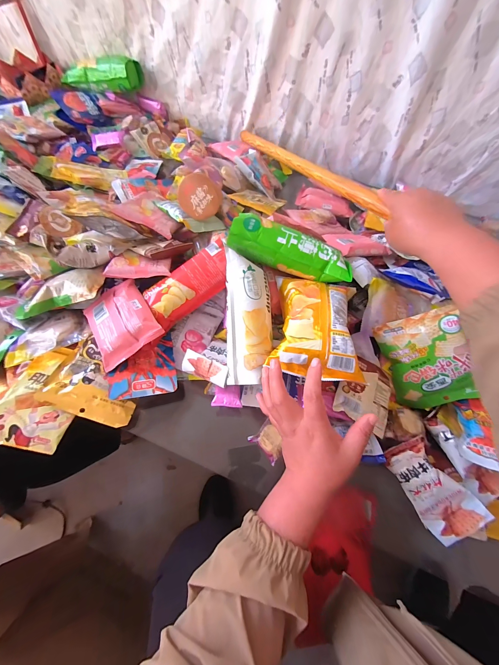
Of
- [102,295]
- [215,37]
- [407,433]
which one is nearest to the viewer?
[407,433]

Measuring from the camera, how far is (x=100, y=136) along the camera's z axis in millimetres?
689

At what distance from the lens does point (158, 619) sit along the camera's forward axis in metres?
0.32

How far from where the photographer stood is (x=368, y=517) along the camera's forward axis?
2.097 feet

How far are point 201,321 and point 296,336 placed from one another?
0.20m

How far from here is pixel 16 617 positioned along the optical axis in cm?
39.6

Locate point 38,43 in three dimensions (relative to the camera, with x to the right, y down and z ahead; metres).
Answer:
(-0.585, -0.800, 0.705)

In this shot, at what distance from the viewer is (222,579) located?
10.45 inches

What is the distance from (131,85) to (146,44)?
3.67 inches

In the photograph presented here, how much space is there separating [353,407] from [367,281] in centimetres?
21.4

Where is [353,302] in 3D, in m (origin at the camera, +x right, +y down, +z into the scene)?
(0.190, -0.055, 0.465)

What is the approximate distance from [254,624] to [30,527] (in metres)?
0.86

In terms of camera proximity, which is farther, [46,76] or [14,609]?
[46,76]

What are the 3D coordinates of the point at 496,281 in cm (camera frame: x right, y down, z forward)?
(24.5, -5.0, 25.2)

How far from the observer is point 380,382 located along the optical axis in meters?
0.40

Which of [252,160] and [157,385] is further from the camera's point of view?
[252,160]

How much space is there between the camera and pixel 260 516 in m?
0.30

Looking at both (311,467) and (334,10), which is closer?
(311,467)

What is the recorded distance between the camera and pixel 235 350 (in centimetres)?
37.3

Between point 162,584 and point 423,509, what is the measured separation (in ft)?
1.23

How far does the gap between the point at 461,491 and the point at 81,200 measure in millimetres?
749

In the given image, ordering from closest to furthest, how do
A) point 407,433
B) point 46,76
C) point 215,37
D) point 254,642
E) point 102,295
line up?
point 254,642
point 407,433
point 102,295
point 215,37
point 46,76

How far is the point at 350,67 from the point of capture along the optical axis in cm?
53.9
